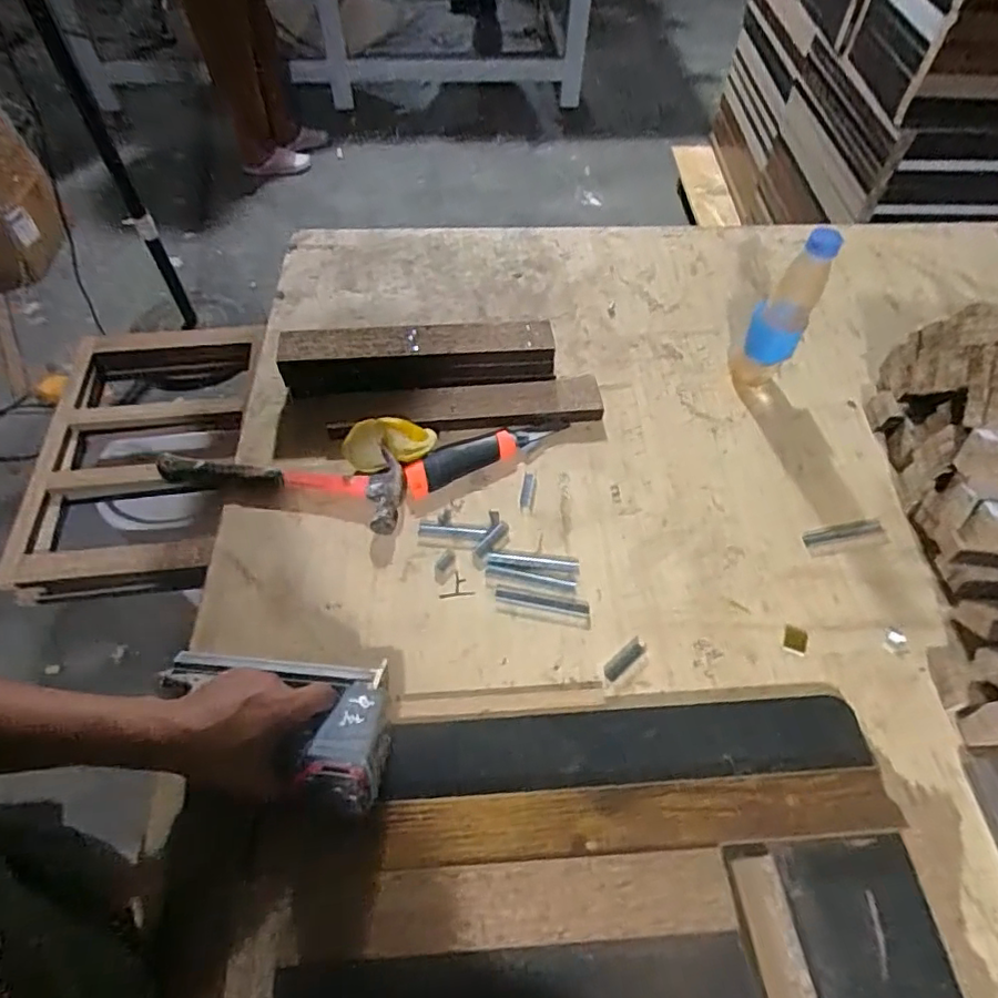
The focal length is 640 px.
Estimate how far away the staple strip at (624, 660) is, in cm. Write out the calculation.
Edges: (604, 679), (643, 643)
True size ~ 4.8 cm
Size in the image = sqrt((643 - 604)**2 + (679 - 643)**2) = 53 px
Distance from the camera = focal length * true size / size in the image = 640 * 4.8 / 53 = 58.0 cm
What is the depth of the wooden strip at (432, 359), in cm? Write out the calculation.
Edges: (277, 366), (554, 345)
True size ~ 31.8 cm
Size in the image = sqrt((554 - 277)**2 + (366 - 345)**2) = 278 px
Distance from the camera = focal length * true size / size in the image = 640 * 31.8 / 278 = 73.2 cm
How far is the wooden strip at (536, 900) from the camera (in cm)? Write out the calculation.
Edges: (283, 944), (734, 909)
True size ~ 31.3 cm
Size in the image = sqrt((734 - 283)**2 + (944 - 909)**2) = 452 px
Distance from the camera = focal length * true size / size in the image = 640 * 31.3 / 452 = 44.3 cm
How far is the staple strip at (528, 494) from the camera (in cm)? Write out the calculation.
Edges: (531, 472), (524, 511)
True size ~ 4.1 cm
Size in the image = sqrt((531 - 524)**2 + (511 - 472)**2) = 40 px
Distance from the camera = focal length * true size / size in the image = 640 * 4.1 / 40 = 65.6 cm
